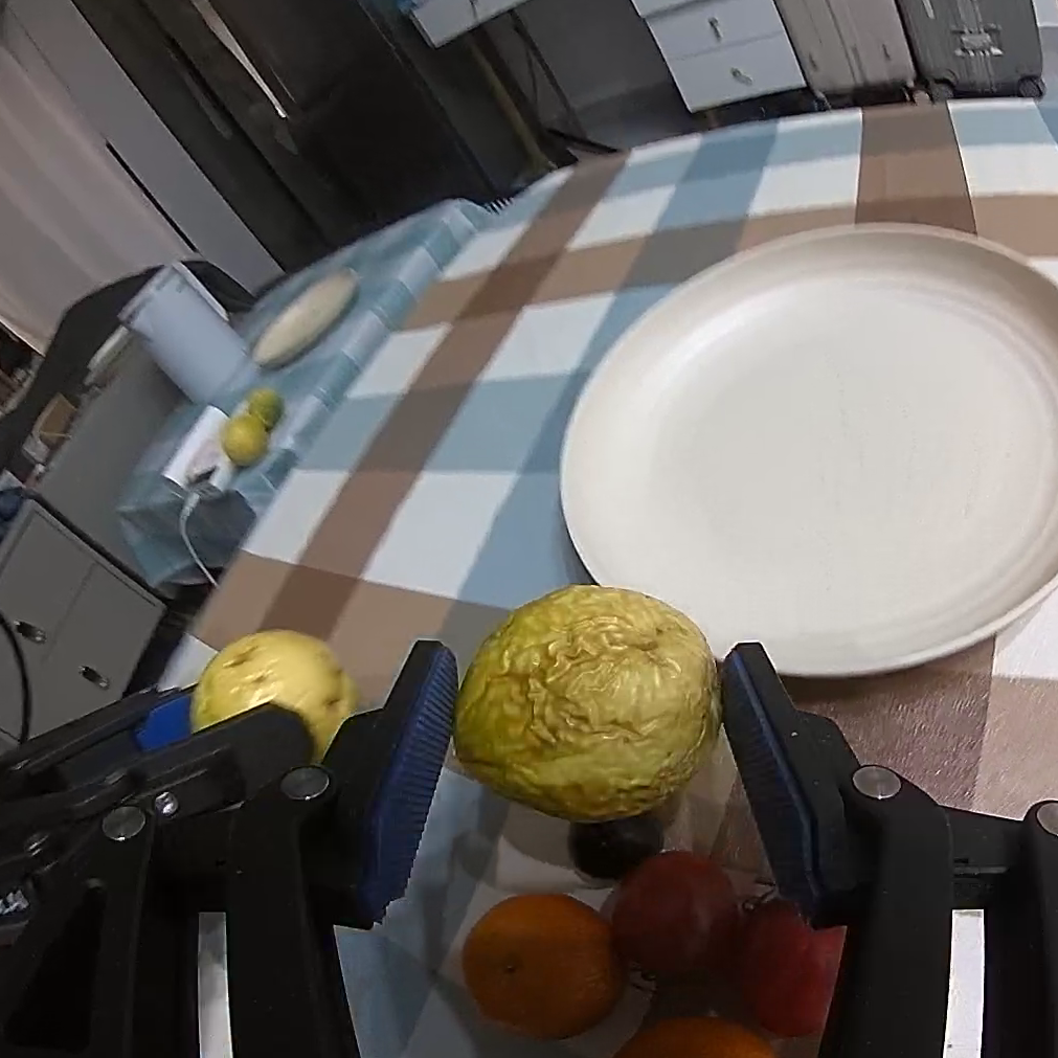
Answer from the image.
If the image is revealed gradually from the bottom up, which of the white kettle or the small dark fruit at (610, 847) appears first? the small dark fruit
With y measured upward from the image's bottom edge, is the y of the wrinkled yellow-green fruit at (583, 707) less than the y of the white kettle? yes
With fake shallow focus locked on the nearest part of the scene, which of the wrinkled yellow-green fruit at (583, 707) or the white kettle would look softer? the white kettle
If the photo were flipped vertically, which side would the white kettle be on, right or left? left
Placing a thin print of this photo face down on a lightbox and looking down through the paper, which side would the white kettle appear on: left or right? right
